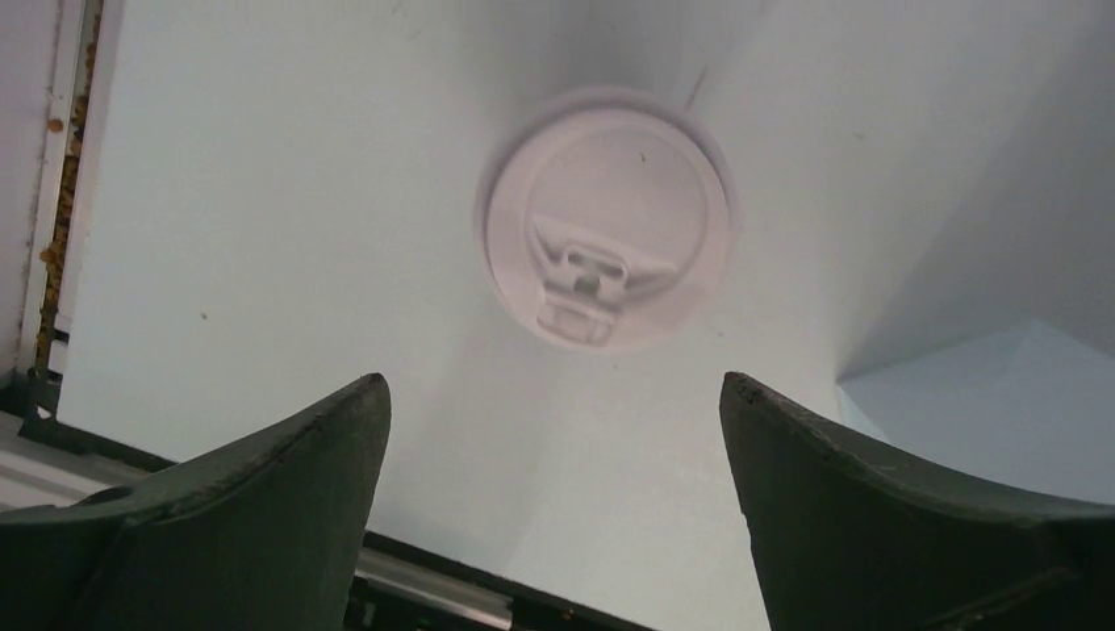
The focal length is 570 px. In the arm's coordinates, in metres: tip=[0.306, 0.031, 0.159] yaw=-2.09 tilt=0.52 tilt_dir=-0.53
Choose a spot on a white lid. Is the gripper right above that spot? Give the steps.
White lid: at (605, 226)
Going straight down, the gripper lands at: (555, 324)
Error right in the image ≈ 0.017 m
Error up in the image ≈ 0.031 m
Image right, in the arm's axes = (cos(yaw), sin(yaw)) = (cos(-2.09), sin(-2.09)) = (-0.496, -0.868)
Image up, in the arm's axes = (-sin(yaw), cos(yaw)) = (0.868, -0.496)
Move = error right * image right + error up * image up = 0.017 * (-0.496, -0.868) + 0.031 * (0.868, -0.496) = (0.018, -0.030) m
Goal = tip + move = (0.306, 0.031) + (0.018, -0.030) = (0.324, 0.001) m
Length of the move = sqrt(0.018^2 + (-0.030)^2) = 0.035 m
Lined up (within 0.02 m)? 0.035 >= 0.02, so no
